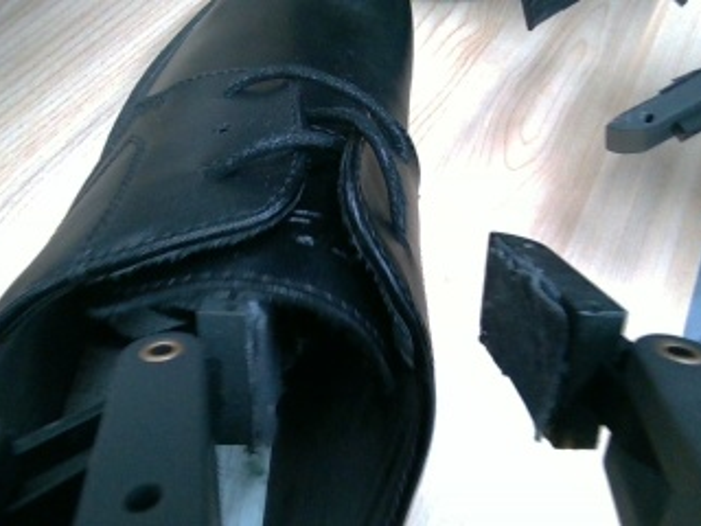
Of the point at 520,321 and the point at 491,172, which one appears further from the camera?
the point at 491,172

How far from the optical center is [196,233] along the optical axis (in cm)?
6.8

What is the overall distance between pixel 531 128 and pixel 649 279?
10.3 centimetres

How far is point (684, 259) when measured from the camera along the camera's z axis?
0.272m

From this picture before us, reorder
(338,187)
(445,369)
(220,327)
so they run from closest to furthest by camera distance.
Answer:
(220,327) → (338,187) → (445,369)

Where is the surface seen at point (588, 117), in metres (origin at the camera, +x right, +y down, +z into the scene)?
(0.139, -0.085, 0.280)

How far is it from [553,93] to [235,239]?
0.857ft

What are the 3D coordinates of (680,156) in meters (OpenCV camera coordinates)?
(0.206, -0.066, 0.300)

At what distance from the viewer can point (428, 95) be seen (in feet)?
0.790

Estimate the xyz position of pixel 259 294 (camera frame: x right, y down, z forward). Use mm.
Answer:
(-13, 5, 68)

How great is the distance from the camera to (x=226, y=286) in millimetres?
68

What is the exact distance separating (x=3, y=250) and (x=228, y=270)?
0.129 m

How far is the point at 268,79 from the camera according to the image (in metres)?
0.113

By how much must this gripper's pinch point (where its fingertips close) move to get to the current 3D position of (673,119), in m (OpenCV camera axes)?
(0.097, -0.054, 0.040)

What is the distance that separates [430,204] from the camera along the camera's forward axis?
0.220 metres

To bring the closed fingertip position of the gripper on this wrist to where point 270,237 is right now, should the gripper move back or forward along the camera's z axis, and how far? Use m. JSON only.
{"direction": "back", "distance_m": 0.034}

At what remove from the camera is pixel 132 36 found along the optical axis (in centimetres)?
19.4

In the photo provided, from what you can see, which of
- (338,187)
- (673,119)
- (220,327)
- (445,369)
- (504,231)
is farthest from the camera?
(504,231)

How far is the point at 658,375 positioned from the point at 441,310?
139 mm

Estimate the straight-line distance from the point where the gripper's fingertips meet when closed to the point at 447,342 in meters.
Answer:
0.098

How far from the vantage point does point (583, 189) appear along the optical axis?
260mm

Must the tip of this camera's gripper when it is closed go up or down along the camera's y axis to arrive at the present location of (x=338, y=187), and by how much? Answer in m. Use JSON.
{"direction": "up", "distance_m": 0.022}

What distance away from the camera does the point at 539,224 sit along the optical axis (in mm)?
241

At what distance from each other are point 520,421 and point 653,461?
0.483 ft

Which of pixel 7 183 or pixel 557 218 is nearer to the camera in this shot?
pixel 7 183
